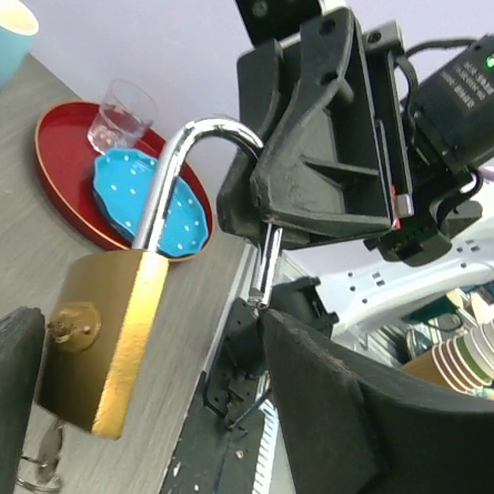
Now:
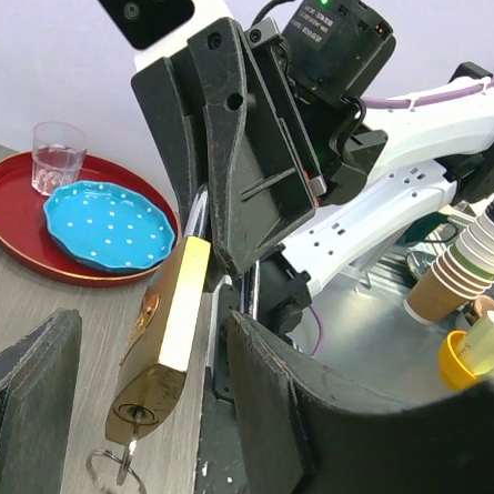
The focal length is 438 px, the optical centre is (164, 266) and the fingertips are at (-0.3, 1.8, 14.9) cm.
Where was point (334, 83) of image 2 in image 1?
[466, 152]
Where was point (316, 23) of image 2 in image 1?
[474, 86]
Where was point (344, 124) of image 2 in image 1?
[453, 191]
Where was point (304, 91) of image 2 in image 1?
[427, 147]
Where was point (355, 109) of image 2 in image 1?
[470, 179]
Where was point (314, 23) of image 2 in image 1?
[471, 86]
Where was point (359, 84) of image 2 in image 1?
[487, 157]
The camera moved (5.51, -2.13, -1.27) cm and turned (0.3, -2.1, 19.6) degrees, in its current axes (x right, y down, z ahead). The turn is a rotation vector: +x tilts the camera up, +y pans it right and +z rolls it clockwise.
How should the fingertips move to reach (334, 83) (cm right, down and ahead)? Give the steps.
In image 1: (466, 152)
Lens distortion: small
Corrected for the turn = (466, 152) rotated by (-0.3, 2.1, -19.6) degrees = (432, 52)
Parallax in x = 432 - 334 = 98 px
Pixels from centre = 432 - 164 = 268 px
Depth = (focal length * move right - pixels from centre * move ahead) / parallax = (438 * 5.51 - 268 * (-1.27)) / 98 = (2413.38 - (-340.36)) / 98 = 2753.74 / 98 = 28.1 cm
Right of the camera ≈ 11.1 cm
Down from the camera ≈ -11.9 cm
Offset = (right, down, depth) - fingertips = (11.1, -11.9, 28.1) - (-0.3, 1.8, 14.9) = (11.4, -13.7, 13.2) cm
Between the fingers? no
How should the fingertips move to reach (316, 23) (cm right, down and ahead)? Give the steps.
In image 1: (474, 86)
Lens distortion: small
Corrected for the turn = (474, 86) rotated by (-0.3, 2.1, -19.6) degrees = (417, -14)
Parallax in x = 417 - 316 = 101 px
Pixels from centre = 417 - 164 = 253 px
Depth = (focal length * move right - pixels from centre * move ahead) / parallax = (438 * 5.51 - 253 * (-1.27)) / 101 = (2413.38 - (-321.31)) / 101 = 2734.69 / 101 = 27.1 cm
Right of the camera ≈ 9.6 cm
Down from the camera ≈ -15.3 cm
Offset = (right, down, depth) - fingertips = (9.6, -15.3, 27.1) - (-0.3, 1.8, 14.9) = (9.9, -17.1, 12.2) cm
Between the fingers? no
